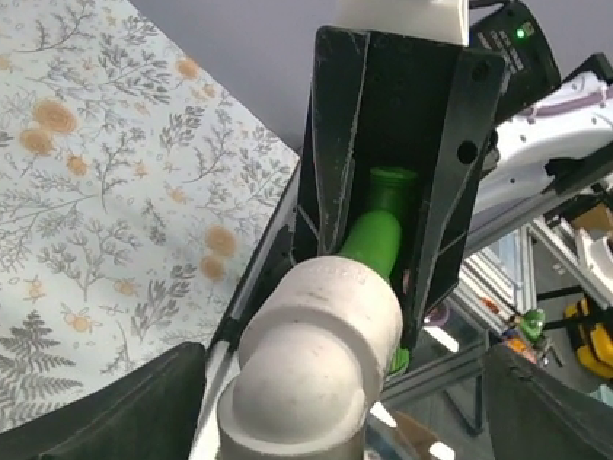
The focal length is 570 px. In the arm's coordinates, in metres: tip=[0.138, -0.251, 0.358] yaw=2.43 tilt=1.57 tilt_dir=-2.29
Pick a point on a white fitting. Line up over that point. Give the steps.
White fitting: at (316, 350)
Where the gripper would land: (340, 349)
Offset right in the image ≈ -0.019 m
Offset up in the image ≈ -0.015 m
Image right, in the arm's axes = (cos(yaw), sin(yaw)) = (cos(2.43), sin(2.43)) = (-0.757, 0.653)
Image up, in the arm's axes = (-sin(yaw), cos(yaw)) = (-0.653, -0.757)
Move = offset right * image right + offset up * image up = -0.019 * (-0.757, 0.653) + (-0.015) * (-0.653, -0.757) = (0.024, -0.001) m
Target = tip + move = (0.138, -0.251) + (0.024, -0.001) = (0.162, -0.252) m
Distance to move = sqrt(0.024^2 + (-0.001)^2) = 0.024 m
Lined up before the move (within 0.02 m)? 0.024 >= 0.02, so no
